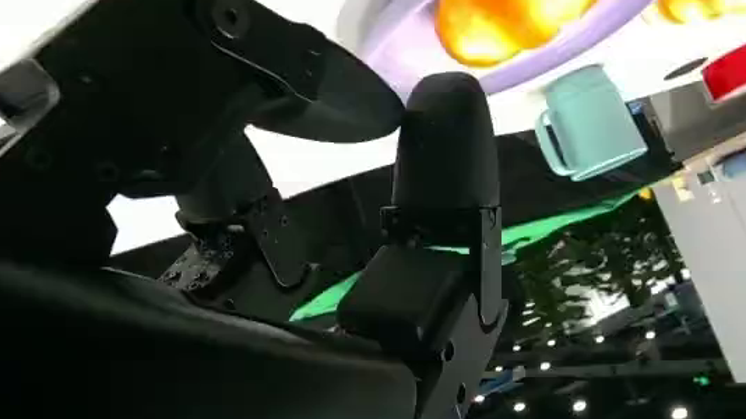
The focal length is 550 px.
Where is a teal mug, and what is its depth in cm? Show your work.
Location: (595, 138)
Edge pixels: (539, 146), (626, 104)
Size in the image = √((626 - 539)² + (146 - 104)²) = 97 px
Physical size ≈ 9.2 cm
Distance from the camera = focal length × physical size / size in the image = 550 × 9.2 / 97 = 52.2 cm
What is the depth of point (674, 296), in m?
5.04
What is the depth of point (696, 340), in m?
5.06
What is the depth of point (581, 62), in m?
0.51
